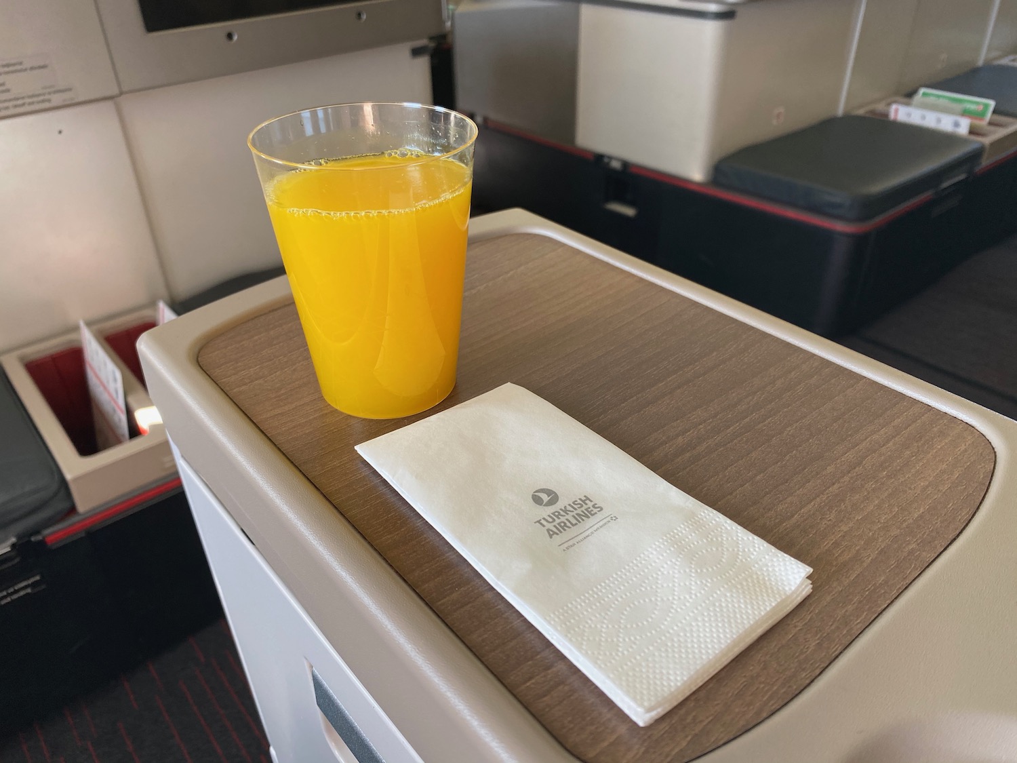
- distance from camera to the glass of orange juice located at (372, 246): 33.6 centimeters
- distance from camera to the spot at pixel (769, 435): 35.4 centimeters
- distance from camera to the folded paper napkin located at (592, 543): 32.3 centimeters
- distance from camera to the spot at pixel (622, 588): 31.4 centimeters
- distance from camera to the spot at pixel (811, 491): 33.8 centimeters
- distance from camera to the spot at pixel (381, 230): 33.4 centimeters
